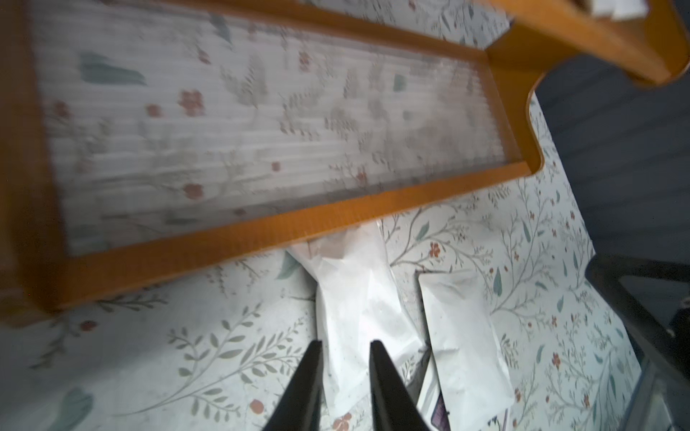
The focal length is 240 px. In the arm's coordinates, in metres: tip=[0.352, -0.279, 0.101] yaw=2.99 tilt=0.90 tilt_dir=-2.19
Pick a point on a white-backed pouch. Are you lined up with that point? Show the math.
White-backed pouch: at (362, 315)
Spot straight below the gripper: (283, 328)
Offset right in the picture ~ 0.057 m
Offset up in the picture ~ 0.007 m
Picture right, in the arm's axes = (cos(yaw), sin(yaw)) = (cos(2.99), sin(2.99)) = (-0.989, 0.151)
Picture up, in the arm's axes = (-sin(yaw), cos(yaw)) = (-0.151, -0.989)
Move = offset right * picture right + offset up * picture up = 0.057 * (-0.989, 0.151) + 0.007 * (-0.151, -0.989) = (-0.057, 0.002) m
Goal = tip + move = (0.352, -0.279) + (-0.057, 0.002) = (0.295, -0.277) m
Distance to move = sqrt((-0.057)**2 + 0.002**2) = 0.057 m
Lined up (within 0.02 m)? 0.057 >= 0.02, so no
